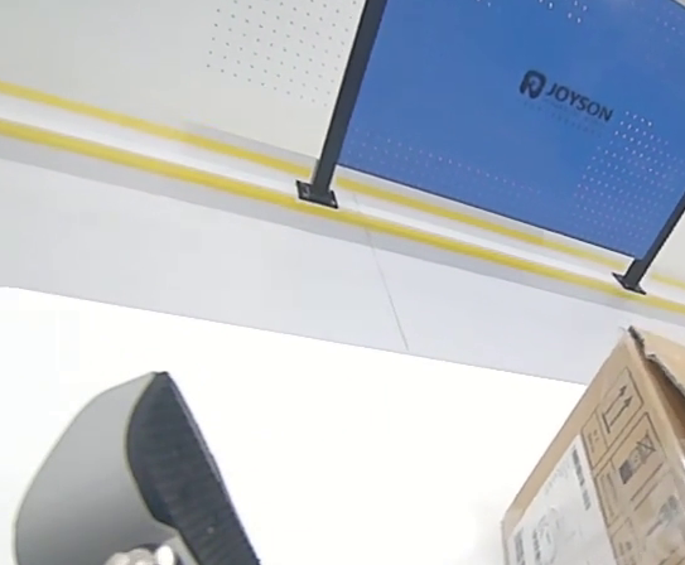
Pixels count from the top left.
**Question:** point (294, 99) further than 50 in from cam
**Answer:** yes

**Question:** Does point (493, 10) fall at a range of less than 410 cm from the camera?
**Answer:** yes

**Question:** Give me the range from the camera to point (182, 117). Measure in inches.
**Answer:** 86 in

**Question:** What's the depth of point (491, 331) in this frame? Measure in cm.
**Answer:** 190 cm

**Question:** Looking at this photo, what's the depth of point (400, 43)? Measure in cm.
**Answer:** 206 cm

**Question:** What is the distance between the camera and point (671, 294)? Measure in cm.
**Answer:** 269 cm

